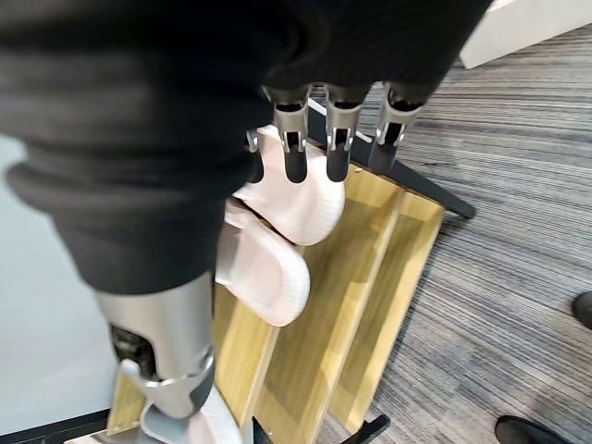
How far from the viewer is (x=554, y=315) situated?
1.600 ft

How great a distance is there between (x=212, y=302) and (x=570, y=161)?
672mm

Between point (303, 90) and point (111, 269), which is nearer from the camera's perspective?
point (111, 269)

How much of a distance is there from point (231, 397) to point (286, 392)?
0.189 meters

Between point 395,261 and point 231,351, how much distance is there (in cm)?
37.1

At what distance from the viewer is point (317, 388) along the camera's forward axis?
48.1cm

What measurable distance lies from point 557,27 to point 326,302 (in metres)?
0.616

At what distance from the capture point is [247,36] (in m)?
0.046

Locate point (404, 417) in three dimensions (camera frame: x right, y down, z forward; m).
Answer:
(0.263, 0.394, 0.641)

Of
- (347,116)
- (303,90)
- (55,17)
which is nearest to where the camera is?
(55,17)

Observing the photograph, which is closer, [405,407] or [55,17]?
[55,17]

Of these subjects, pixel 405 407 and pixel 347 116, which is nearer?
pixel 347 116

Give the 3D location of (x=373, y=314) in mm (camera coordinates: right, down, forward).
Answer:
(185, 161, 608)

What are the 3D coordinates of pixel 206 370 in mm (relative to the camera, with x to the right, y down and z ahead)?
(-19, 33, 73)

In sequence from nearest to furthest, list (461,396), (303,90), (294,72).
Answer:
1. (294,72)
2. (303,90)
3. (461,396)

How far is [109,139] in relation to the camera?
0.040m

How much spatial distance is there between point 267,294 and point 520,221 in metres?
0.516

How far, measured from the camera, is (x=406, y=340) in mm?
653

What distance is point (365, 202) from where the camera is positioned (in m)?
0.441

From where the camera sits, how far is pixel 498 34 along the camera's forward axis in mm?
512

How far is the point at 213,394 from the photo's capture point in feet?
1.203

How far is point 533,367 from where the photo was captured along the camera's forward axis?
50.1cm

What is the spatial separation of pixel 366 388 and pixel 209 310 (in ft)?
2.137
